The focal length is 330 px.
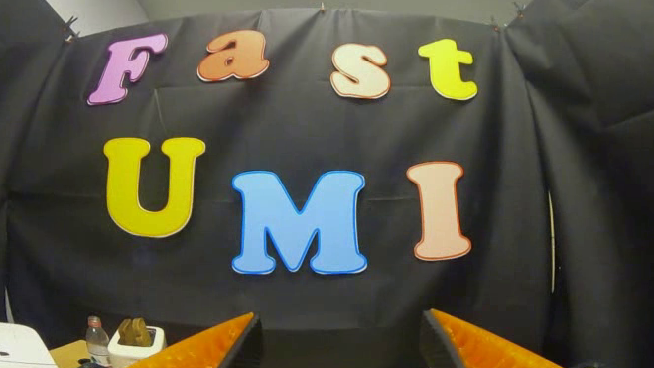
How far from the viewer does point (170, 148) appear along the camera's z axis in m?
0.821

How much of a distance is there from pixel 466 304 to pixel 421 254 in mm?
224

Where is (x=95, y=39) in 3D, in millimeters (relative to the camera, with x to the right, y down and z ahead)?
(-992, -690, 938)

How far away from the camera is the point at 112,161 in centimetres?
79.8

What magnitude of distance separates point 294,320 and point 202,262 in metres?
0.301

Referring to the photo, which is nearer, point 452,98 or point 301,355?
point 301,355

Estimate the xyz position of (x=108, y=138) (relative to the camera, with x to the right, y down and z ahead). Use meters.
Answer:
(-0.691, -0.161, 0.822)

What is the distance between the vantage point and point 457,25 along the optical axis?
3.461 feet

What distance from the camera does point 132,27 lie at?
959 mm

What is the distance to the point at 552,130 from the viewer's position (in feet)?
2.719

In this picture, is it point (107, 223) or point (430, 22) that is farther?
point (430, 22)

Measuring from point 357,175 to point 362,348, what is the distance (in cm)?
54.8

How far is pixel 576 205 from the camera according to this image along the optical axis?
70.1 cm

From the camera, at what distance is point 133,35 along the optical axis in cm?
94.2

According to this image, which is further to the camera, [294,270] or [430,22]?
[430,22]

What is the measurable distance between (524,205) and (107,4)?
323.2 cm

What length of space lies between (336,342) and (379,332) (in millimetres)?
119

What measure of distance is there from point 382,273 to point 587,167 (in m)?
0.693

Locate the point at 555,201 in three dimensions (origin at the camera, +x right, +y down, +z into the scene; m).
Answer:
(0.688, 0.063, 0.782)

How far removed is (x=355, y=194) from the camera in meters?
0.864

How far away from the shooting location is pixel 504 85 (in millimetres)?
954
